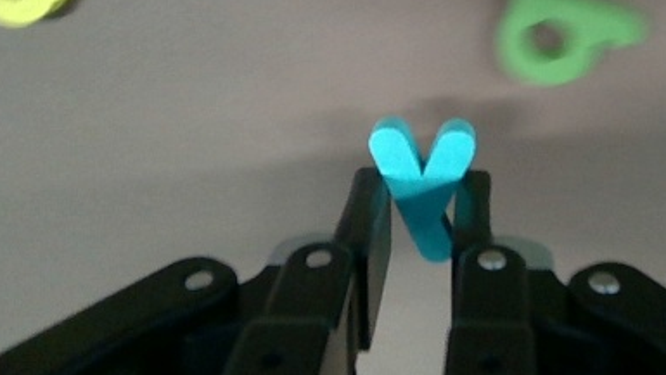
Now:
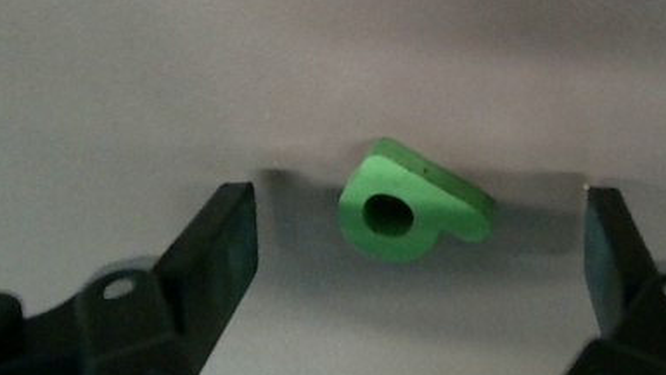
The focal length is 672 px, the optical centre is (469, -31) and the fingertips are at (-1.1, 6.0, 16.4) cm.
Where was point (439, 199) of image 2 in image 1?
[594, 14]
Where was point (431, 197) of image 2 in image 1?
[587, 14]
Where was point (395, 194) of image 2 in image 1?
[552, 16]
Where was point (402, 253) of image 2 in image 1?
[573, 70]
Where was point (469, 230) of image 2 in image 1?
[629, 33]
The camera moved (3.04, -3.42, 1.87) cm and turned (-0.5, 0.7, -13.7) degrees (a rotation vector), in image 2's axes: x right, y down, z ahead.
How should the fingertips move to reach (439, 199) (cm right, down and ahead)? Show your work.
Same point in image 1: (594, 14)
Lens distortion: small
With the camera's turn undone = (594, 14) rotated by (0.5, -0.7, 13.7) degrees = (572, 35)
Shift in y = 35 − 199 = -164 px
Pixels from centre = 35 − (-31) = 66 px
Depth = (focal length × move down − pixels from centre × move ahead) ÷ shift = (672 × (-3.42) − 66 × 1.87) ÷ (-164) = (-2298.24 − 123.42) ÷ (-164) = -2421.66 ÷ (-164) = 14.8 cm
Right of the camera = (x − centre x) × depth ÷ focal length = (439 − 469) × 14.8 ÷ 672 = -0.7 cm
Down from the camera = (y − centre y) × depth ÷ focal length = (199 − (-31)) × 14.8 ÷ 672 = 5.1 cm
From the fingertips = (right, down, depth) − fingertips = (-0.7, 5.1, 14.8) − (-1.1, 6.0, 16.4) = (0.4, -0.9, -1.6) cm
Would the fingertips close on that exact spot? maybe
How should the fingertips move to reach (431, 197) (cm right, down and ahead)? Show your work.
Same point in image 1: (587, 14)
Lens distortion: small
With the camera's turn undone = (587, 14) rotated by (0.5, -0.7, 13.7) degrees = (565, 34)
Shift in y = 34 − 197 = -163 px
Pixels from centre = 34 − (-31) = 65 px
Depth = (focal length × move down − pixels from centre × move ahead) ÷ shift = (672 × (-3.42) − 65 × 1.87) ÷ (-163) = (-2298.24 − 121.55) ÷ (-163) = -2419.79 ÷ (-163) = 14.8 cm
Right of the camera = (x − centre x) × depth ÷ focal length = (431 − 469) × 14.8 ÷ 672 = -0.8 cm
Down from the camera = (y − centre y) × depth ÷ focal length = (197 − (-31)) × 14.8 ÷ 672 = 5.0 cm
From the fingertips = (right, down, depth) − fingertips = (-0.8, 5.0, 14.8) − (-1.1, 6.0, 16.4) = (0.3, -1.0, -1.6) cm
Would the fingertips close on that exact spot? maybe
